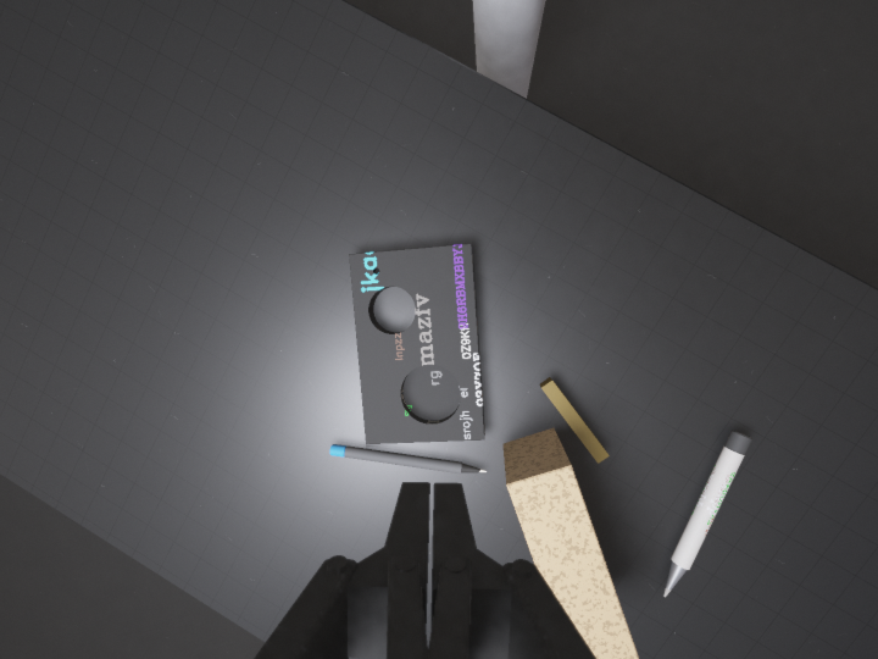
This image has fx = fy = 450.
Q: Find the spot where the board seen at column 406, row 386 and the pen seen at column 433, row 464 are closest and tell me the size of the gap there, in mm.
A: 8 mm.
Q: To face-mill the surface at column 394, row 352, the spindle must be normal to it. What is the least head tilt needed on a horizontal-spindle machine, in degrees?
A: 90°.
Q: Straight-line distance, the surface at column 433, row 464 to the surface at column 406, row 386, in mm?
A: 69 mm.
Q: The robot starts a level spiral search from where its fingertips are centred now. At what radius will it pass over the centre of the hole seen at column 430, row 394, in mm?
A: 32 mm.
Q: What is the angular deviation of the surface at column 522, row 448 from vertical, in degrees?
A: 0°.
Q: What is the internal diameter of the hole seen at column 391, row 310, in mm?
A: 38 mm.
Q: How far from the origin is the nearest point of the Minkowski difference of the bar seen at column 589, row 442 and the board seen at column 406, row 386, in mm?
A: 47 mm.
